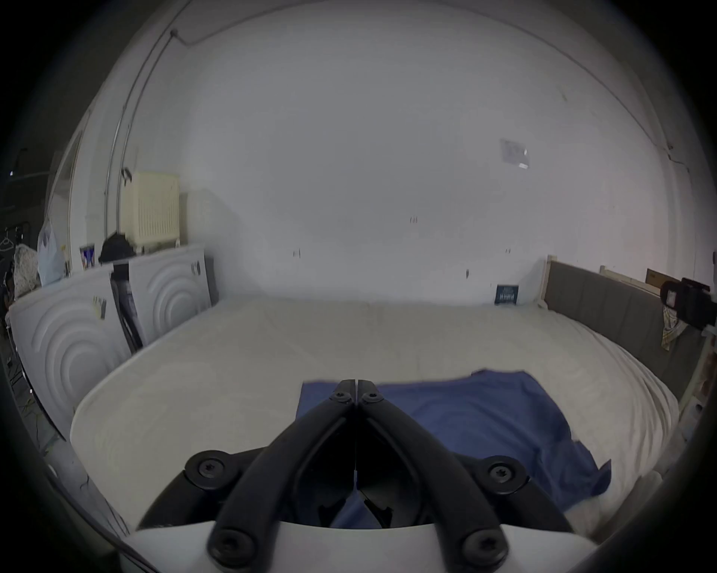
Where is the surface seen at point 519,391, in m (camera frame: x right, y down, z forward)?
(0.425, 0.276, 0.413)

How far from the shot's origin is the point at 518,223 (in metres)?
1.021

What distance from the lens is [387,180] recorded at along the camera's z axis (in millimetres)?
1029

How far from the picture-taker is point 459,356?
0.620m

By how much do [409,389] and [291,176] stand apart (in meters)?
1.160

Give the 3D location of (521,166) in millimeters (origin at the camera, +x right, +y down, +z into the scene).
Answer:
(1008, -750, 923)

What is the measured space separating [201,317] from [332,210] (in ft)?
2.825

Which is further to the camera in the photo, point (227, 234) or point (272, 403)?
point (227, 234)

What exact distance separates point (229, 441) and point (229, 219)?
124.4cm

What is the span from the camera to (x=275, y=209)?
1107 millimetres

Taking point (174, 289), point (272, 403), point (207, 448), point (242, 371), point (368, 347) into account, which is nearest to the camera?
point (207, 448)

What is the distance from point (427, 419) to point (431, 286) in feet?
2.837

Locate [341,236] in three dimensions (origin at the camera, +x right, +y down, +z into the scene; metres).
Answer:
(-0.096, -0.275, 1.123)

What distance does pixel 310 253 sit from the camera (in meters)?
1.157

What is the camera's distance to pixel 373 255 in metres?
1.136

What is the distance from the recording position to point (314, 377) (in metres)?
0.523

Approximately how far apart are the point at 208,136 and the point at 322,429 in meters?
1.767

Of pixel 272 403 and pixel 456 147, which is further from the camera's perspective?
pixel 456 147

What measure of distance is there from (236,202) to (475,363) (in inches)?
57.31

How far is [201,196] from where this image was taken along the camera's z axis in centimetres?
110.4

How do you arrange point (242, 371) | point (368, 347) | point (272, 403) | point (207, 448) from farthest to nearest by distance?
point (368, 347) → point (242, 371) → point (272, 403) → point (207, 448)

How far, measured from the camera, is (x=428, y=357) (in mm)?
624

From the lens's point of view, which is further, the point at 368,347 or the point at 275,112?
the point at 275,112
